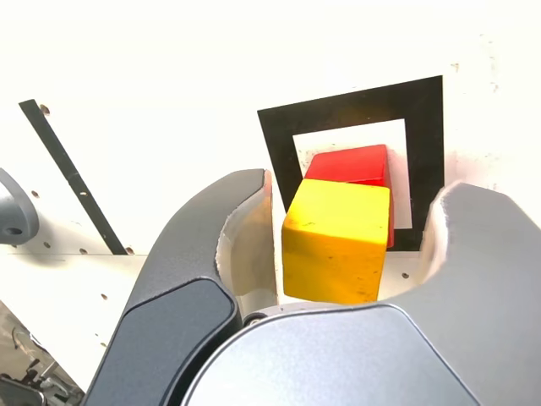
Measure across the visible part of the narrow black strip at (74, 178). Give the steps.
Actual size ≈ 14.9 cm
Edge pixels: (25, 100), (121, 254)
Size in the image = √((121 − 25)² + (254 − 100)²) = 181 px
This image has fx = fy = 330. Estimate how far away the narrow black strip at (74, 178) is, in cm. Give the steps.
Distance from the camera = focal length × actual size / size in the image = 330 × 14.9 / 181 = 27.2 cm
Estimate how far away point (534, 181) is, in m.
0.17
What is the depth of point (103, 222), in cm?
29.7
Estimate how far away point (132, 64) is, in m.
0.20
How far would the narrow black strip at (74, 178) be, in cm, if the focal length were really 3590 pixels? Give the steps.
Distance from the camera = focal length × actual size / size in the image = 3590 × 14.9 / 181 = 295.5 cm
